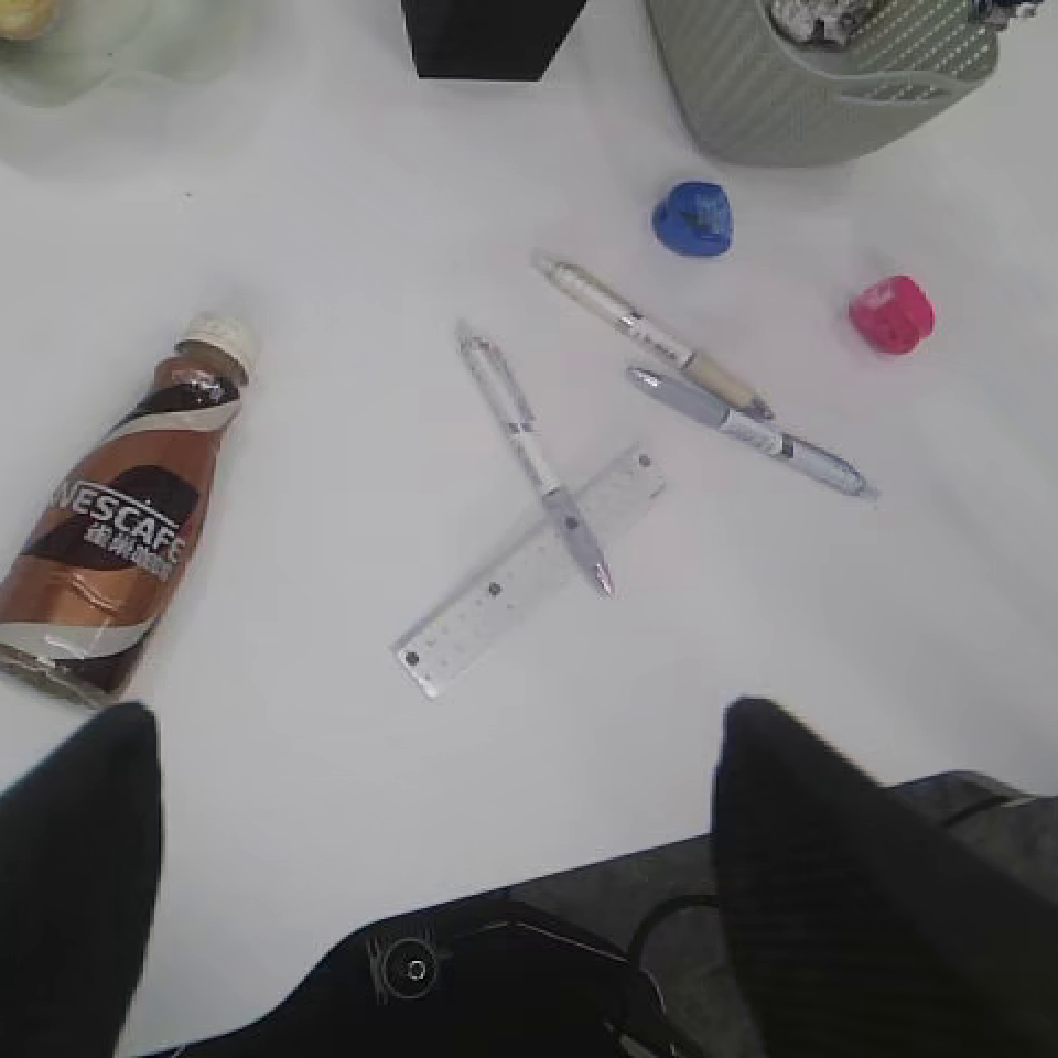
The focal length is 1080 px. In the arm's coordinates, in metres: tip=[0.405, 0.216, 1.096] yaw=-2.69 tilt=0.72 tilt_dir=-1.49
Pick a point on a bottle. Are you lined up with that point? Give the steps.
Bottle: at (73, 616)
Spot straight below the gripper: (167, 810)
Offset right in the image ≈ -0.043 m
Offset up in the image ≈ 0.065 m
Image right, in the arm's axes = (cos(yaw), sin(yaw)) = (cos(-2.69), sin(-2.69)) = (-0.900, -0.436)
Image up, in the arm's axes = (-sin(yaw), cos(yaw)) = (0.436, -0.900)
Move = offset right × image right + offset up × image up = -0.043 × (-0.900, -0.436) + 0.065 × (0.436, -0.900) = (0.067, -0.040) m
Goal = tip + move = (0.405, 0.216) + (0.067, -0.040) = (0.472, 0.176) m
Length of the move = √(0.067² + (-0.040)²) = 0.078 m
Lined up (within 0.02 m)? 0.078 ≥ 0.02, so no
